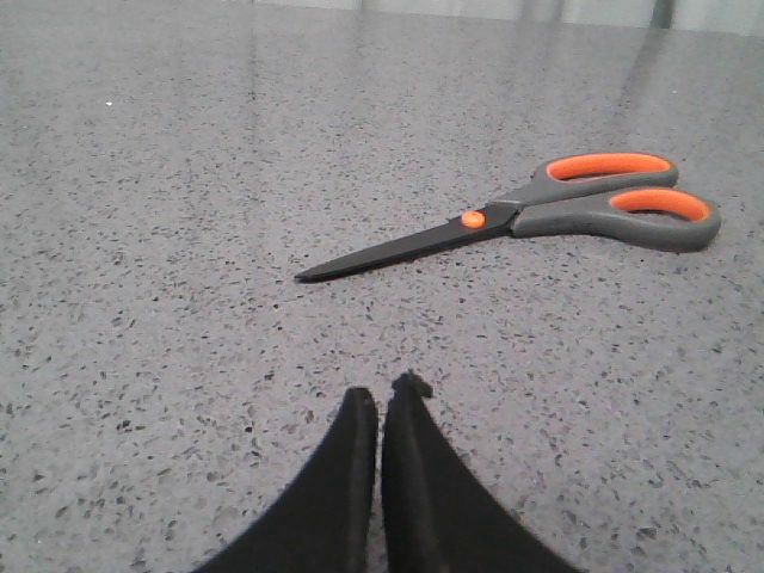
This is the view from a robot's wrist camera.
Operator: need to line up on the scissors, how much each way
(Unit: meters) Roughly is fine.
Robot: right 0.10 metres, up 0.00 metres
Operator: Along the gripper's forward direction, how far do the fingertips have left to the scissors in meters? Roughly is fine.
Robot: 0.18 metres
